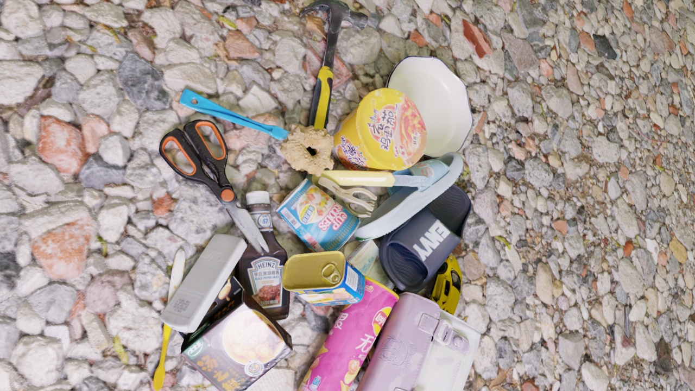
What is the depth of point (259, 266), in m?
0.73
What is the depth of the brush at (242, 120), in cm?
77.7
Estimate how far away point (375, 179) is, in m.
0.81
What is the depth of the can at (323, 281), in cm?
74.8
